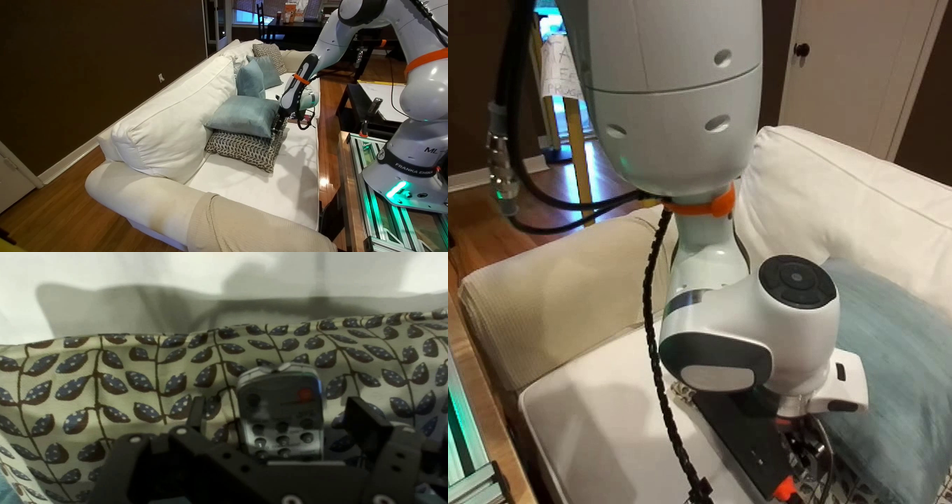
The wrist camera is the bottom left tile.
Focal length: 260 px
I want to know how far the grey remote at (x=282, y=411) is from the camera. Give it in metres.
0.146 m

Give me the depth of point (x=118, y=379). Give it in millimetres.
167 mm

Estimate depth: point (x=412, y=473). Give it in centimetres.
8.3 cm

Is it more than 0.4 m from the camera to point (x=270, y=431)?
no

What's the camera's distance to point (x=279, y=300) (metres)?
0.261 m

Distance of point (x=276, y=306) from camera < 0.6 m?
yes

